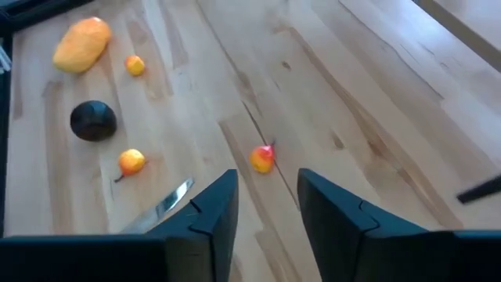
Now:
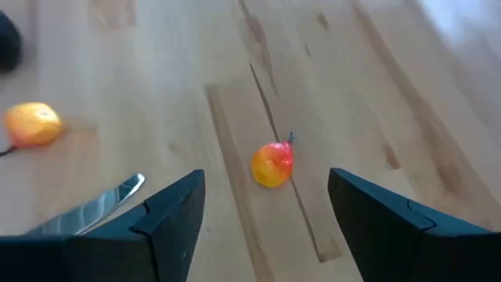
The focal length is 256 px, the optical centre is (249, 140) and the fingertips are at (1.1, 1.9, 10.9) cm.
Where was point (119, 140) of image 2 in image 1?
[175, 162]
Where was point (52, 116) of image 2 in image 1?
[140, 154]
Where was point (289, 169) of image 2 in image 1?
[274, 159]
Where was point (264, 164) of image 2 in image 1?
[259, 159]
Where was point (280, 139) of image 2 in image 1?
[267, 143]
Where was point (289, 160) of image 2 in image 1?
[273, 154]
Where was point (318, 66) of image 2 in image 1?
[286, 95]
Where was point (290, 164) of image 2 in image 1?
[274, 157]
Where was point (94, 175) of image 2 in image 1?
[166, 184]
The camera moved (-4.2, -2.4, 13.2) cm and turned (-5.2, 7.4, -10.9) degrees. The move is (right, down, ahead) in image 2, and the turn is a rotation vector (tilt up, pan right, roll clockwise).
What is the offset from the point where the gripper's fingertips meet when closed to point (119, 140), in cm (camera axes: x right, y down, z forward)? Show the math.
Same point in image 1: (175, 162)
Lens distortion: small, but the shift is too small to rely on once the turn is undone
Depth: about 19.5 cm
Right of the camera = (x - centre x) * depth / focal length = (119 - 249) * 19.5 / 256 = -9.9 cm
Down from the camera = (y - centre y) * depth / focal length = (140 - 140) * 19.5 / 256 = 0.0 cm
Offset = (right, down, depth) - fingertips = (-9.9, 0.0, 19.5) - (1.1, 1.9, 10.9) = (-11.0, -1.9, 8.6) cm
Between the fingers? no
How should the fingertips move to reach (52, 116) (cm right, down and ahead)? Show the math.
Same point in image 1: (140, 154)
Lens distortion: small
With the camera's turn undone = (140, 154) rotated by (5.2, -7.4, 10.9) degrees = (100, 105)
Shift in x = 100 - 52 = 48 px
Pixels from centre = 100 - 249 = -149 px
Depth = (focal length * move right - pixels from centre * move ahead) / shift = (256 * (-4.2) - (-149) * 13.2) / 48 = (-1075.2 - (-1966.8)) / 48 = 891.6 / 48 = 18.6 cm
Right of the camera: about -14.5 cm
Down from the camera: about -1.8 cm
Offset = (right, down, depth) - fingertips = (-14.5, -1.8, 18.6) - (1.1, 1.9, 10.9) = (-15.6, -3.7, 7.7) cm
Between the fingers? no
